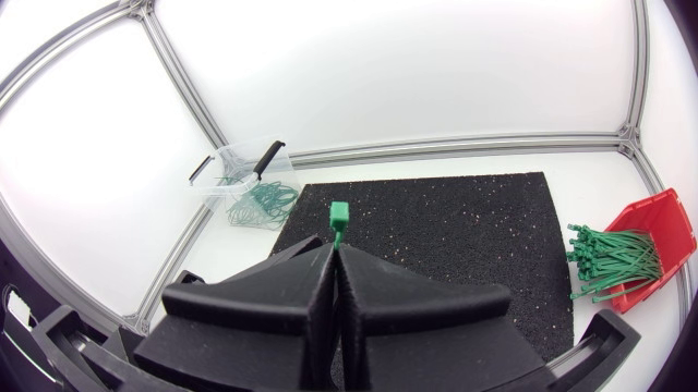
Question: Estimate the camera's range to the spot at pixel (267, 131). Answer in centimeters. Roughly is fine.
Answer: Depth: 77 cm.

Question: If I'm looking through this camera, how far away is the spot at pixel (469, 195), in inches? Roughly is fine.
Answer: That's 18 in.

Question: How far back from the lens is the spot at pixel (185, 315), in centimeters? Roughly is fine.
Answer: 4 cm or so.

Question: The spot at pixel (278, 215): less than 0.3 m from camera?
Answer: no

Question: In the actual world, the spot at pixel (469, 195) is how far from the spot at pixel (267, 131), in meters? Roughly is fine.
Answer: I get 0.62 m.

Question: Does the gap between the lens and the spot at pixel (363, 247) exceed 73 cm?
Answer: no

